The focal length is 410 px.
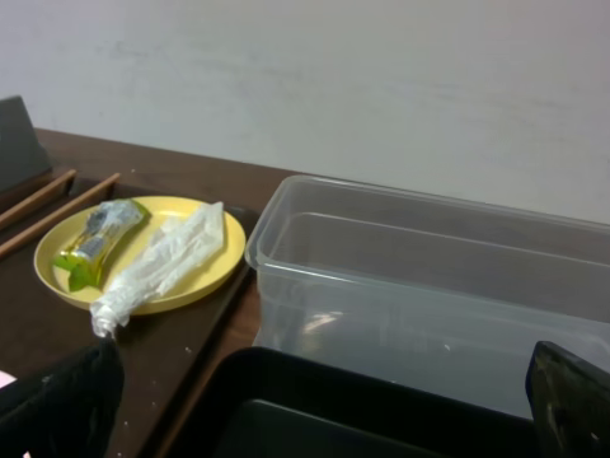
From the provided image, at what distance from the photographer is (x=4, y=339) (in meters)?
0.308

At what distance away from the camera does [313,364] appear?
258 millimetres

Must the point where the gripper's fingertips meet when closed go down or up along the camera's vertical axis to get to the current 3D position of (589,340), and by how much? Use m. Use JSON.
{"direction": "down", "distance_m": 0.028}

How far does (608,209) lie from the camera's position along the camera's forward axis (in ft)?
1.827

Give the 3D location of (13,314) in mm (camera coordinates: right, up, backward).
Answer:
(-228, -67, -328)

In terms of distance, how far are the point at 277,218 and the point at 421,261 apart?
142 millimetres

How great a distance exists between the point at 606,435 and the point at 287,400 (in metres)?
0.230

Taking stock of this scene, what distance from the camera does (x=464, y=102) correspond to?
0.536 meters

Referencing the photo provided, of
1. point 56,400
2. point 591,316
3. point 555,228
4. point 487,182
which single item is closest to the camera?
point 56,400

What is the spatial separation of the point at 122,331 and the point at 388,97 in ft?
1.411

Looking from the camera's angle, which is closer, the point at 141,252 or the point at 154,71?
the point at 141,252

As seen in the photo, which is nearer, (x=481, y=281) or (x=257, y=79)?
(x=481, y=281)

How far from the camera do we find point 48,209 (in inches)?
18.27

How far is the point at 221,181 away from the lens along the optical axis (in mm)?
579

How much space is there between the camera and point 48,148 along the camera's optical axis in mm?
627

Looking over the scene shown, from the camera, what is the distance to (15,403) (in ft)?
0.219

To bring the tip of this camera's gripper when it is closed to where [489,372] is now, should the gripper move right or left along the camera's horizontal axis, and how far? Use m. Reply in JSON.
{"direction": "right", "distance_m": 0.119}

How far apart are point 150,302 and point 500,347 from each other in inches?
9.90

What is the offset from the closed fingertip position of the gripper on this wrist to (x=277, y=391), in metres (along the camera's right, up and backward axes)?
(-0.021, -0.073, -0.180)

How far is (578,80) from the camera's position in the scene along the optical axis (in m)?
0.492

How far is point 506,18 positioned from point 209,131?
431 mm

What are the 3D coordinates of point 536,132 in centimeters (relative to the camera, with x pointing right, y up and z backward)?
(30.7, 12.7, -53.1)

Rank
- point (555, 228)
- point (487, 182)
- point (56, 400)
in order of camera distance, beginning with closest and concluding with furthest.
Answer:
point (56, 400) → point (555, 228) → point (487, 182)

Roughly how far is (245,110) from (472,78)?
31.4 cm

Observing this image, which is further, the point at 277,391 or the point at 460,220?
the point at 460,220

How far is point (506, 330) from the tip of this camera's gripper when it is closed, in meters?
0.183

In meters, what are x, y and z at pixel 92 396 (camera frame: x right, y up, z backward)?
(-0.044, -0.034, -0.086)
